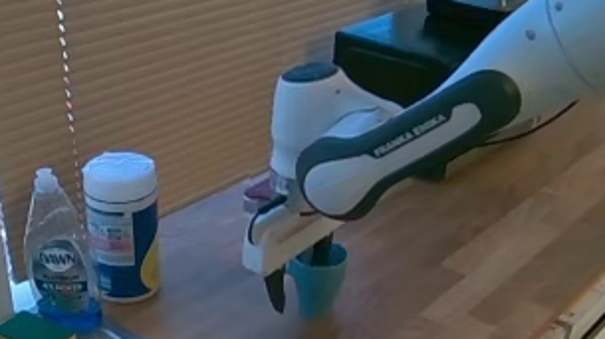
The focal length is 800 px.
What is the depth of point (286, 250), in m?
1.05
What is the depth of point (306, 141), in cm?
95.8
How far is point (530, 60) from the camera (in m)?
0.74
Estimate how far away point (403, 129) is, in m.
0.80
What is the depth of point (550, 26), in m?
0.73
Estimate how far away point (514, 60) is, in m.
0.75
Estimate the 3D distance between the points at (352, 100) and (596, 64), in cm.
27.2
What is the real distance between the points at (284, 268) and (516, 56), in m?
0.43
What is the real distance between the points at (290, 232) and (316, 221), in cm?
5.0
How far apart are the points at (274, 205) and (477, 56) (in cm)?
31.8
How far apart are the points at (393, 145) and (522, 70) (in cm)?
13.7
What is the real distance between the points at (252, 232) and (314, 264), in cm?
19.2
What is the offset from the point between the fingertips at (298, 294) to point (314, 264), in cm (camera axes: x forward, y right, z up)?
0.7, 2.4, 4.3
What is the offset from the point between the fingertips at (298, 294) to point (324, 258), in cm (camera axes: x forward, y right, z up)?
-1.1, 3.5, 5.2
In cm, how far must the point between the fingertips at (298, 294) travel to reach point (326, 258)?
6.5
